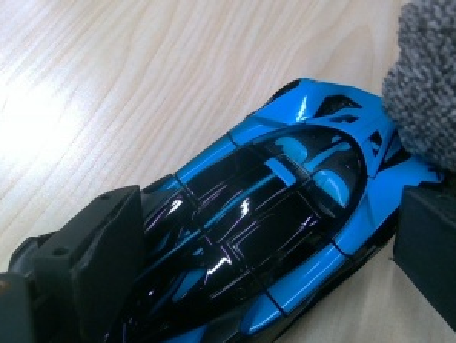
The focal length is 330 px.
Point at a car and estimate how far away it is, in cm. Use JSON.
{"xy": [270, 217], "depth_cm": 9.5}
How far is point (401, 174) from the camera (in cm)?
10.7
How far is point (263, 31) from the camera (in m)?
0.185
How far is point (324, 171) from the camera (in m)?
0.110
